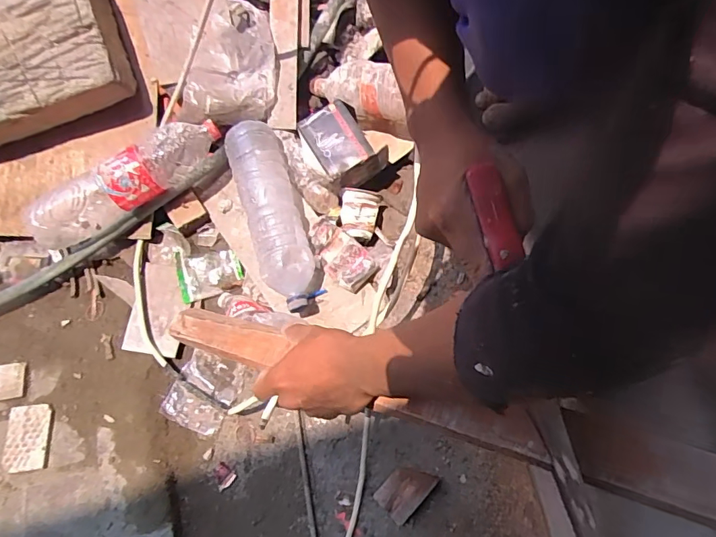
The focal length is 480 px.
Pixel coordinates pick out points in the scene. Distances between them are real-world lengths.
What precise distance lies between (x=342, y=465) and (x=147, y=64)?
2.401ft

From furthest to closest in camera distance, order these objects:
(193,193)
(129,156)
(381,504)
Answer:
(193,193) > (129,156) > (381,504)

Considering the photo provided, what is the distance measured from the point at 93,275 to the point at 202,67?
392 mm

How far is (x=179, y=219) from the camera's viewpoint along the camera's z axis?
0.82 metres

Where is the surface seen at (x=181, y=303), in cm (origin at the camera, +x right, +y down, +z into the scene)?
(-29.4, 5.9, 79.9)

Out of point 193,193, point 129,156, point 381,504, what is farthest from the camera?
point 193,193

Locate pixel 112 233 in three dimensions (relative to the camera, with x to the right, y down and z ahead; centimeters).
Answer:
(-39.9, -5.6, 78.3)

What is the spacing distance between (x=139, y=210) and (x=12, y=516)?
0.48 meters

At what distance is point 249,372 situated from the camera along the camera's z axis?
2.493 ft

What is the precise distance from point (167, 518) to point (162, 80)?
687 mm

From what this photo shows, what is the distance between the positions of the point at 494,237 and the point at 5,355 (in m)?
0.83

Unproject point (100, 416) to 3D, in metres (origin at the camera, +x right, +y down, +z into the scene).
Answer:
(-0.390, 0.224, 0.727)

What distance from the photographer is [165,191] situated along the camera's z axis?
2.565ft

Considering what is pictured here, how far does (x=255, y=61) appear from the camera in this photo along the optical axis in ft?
2.65

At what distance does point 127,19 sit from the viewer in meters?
0.82

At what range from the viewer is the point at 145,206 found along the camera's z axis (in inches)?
31.01

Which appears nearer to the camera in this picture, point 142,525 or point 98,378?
point 142,525

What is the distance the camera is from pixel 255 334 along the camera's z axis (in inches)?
21.37

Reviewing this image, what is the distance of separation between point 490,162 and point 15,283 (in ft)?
2.68

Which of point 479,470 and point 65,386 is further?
point 65,386

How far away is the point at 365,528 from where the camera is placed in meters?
0.66

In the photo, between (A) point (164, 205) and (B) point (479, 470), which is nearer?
(B) point (479, 470)

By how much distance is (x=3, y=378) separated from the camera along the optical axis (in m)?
0.76
